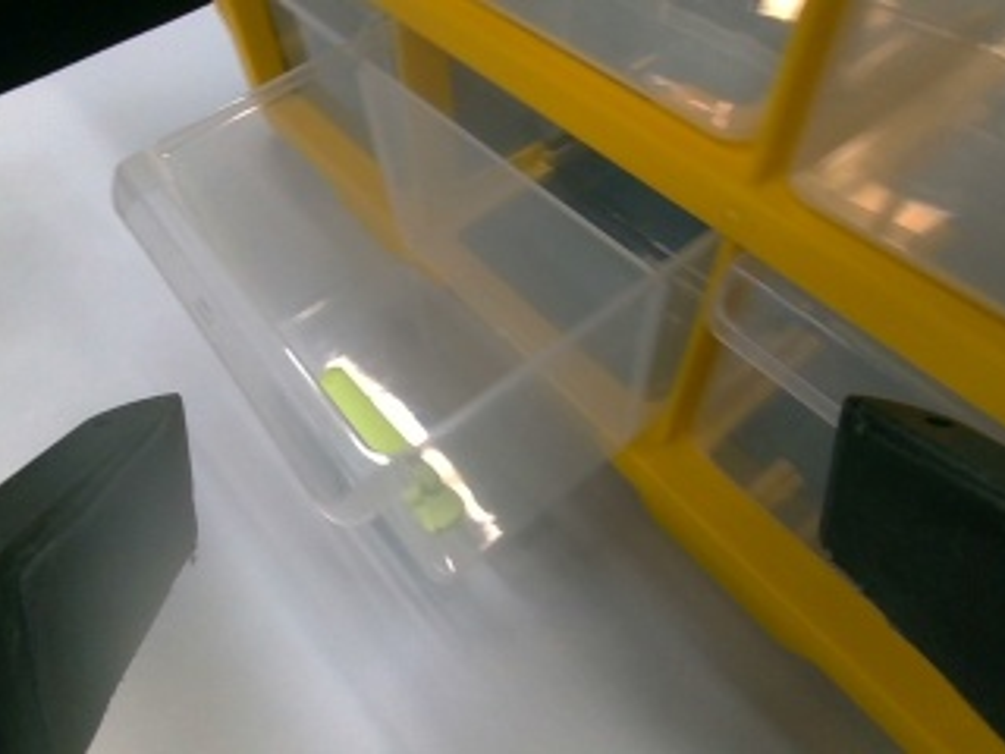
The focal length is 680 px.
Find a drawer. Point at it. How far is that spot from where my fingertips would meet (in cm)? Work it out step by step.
Where the fingertips would meet: pixel (498, 428), depth ~ 11.2 cm
Drawer: pixel (447, 340), depth ~ 25.9 cm
Ahead = object depth - fingertip depth = 25.9 - 11.2 = 14.7 cm
Right of the fingertips ~ -0.7 cm
Down from the fingertips ~ -2.2 cm
Total distance = sqrt(ahead**2 + right**2 + down**2) = sqrt(14.7**2 + (-0.7)**2 + (-2.2)**2) = 14.9 cm
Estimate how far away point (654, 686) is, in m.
0.19
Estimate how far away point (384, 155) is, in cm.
21.7
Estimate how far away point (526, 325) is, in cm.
20.8
